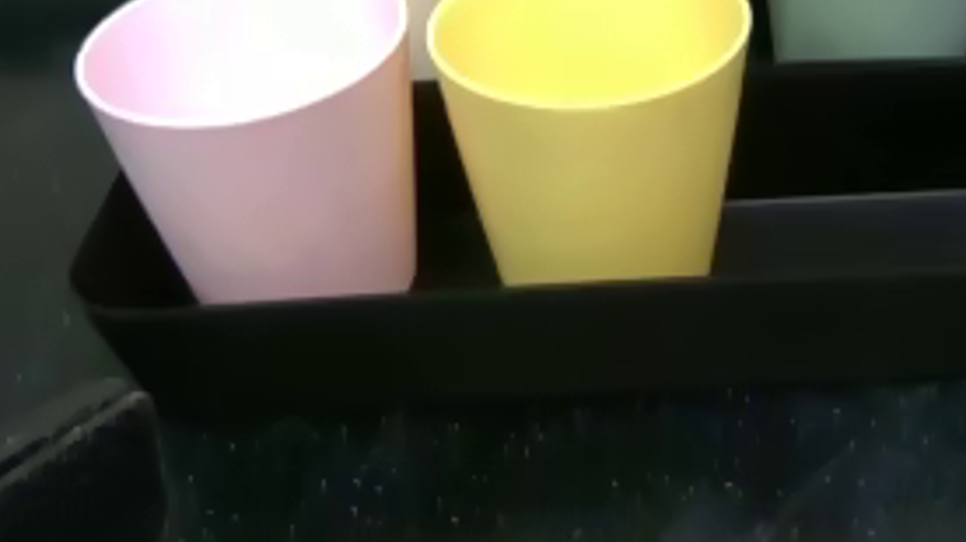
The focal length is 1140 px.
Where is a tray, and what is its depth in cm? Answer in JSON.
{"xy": [939, 225], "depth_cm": 34.0}
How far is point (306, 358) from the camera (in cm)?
27.2
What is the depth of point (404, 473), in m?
0.274
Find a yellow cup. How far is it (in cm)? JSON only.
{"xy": [589, 36], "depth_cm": 30.3}
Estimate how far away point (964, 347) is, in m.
0.281
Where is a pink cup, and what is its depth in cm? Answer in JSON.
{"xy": [239, 71], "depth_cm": 30.0}
